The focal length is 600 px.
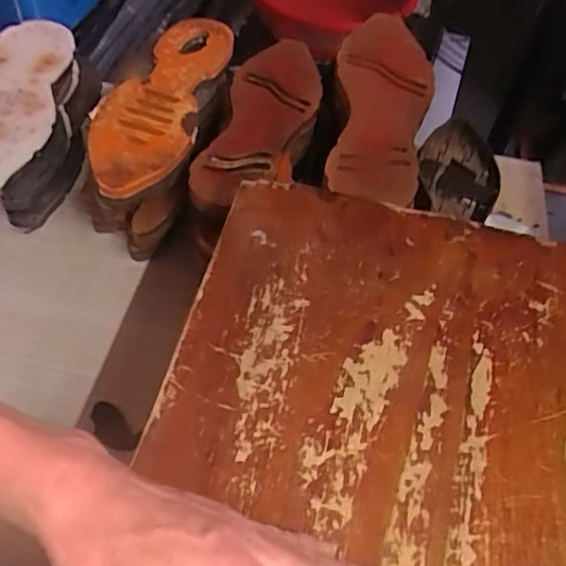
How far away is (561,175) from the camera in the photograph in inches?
76.61

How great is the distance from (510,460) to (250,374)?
175 millimetres

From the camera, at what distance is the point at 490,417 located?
395 millimetres

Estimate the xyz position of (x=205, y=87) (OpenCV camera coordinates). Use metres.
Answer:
(-0.090, -0.228, 0.708)

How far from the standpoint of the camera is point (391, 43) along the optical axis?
71.5 centimetres

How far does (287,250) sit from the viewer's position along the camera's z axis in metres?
0.46

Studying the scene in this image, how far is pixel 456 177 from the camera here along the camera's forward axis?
2.403 feet

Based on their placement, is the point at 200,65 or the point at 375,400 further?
the point at 200,65

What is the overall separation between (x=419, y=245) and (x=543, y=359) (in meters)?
0.12

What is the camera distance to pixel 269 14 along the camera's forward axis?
1.55 meters

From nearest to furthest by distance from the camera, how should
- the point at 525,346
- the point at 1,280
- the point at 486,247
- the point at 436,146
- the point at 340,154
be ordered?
the point at 525,346
the point at 486,247
the point at 340,154
the point at 1,280
the point at 436,146

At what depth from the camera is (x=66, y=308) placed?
654 millimetres

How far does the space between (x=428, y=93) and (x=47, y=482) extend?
58.3 centimetres

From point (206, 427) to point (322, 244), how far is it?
6.62 inches

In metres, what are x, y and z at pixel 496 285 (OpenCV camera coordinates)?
(0.161, 0.002, 0.454)

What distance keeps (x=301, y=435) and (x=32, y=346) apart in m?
0.37

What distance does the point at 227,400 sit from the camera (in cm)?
39.0

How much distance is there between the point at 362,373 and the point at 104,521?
7.98 inches

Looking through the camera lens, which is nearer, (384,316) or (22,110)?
(384,316)

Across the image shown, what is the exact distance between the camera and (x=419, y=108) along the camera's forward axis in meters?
0.67

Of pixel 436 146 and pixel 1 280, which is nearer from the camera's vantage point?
pixel 1 280

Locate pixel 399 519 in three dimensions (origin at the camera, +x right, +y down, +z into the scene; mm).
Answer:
(69, 140, 353)

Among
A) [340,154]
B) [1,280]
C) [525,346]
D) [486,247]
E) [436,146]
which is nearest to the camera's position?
[525,346]
